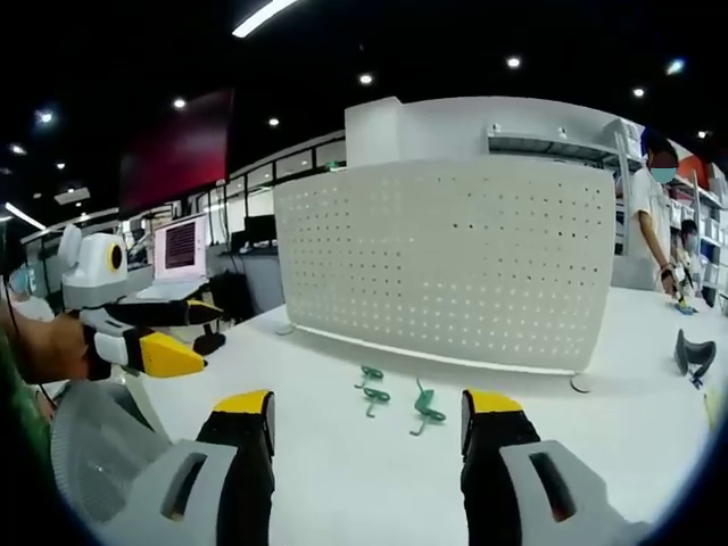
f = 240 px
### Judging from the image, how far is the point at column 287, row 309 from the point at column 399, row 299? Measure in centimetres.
32.8 centimetres

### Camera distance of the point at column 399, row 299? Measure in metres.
0.451 metres

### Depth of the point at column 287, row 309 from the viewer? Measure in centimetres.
62.1 centimetres

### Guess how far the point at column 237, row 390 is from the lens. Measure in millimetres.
358 millimetres

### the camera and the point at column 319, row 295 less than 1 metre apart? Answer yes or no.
Yes

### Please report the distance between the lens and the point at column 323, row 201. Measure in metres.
0.475 metres

